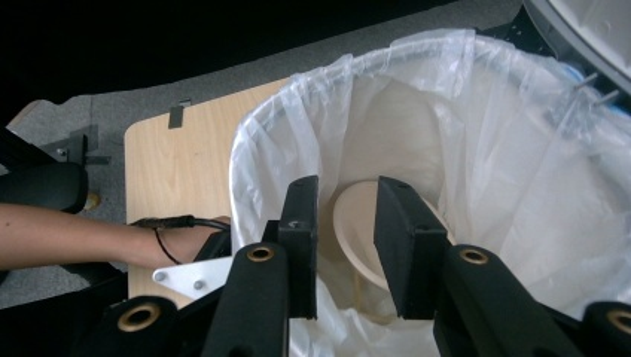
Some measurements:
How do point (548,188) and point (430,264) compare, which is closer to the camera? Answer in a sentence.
Point (430,264) is closer to the camera.
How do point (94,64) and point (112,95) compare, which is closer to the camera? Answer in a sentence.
Point (94,64) is closer to the camera.
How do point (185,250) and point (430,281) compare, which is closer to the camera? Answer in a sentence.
Point (430,281) is closer to the camera.
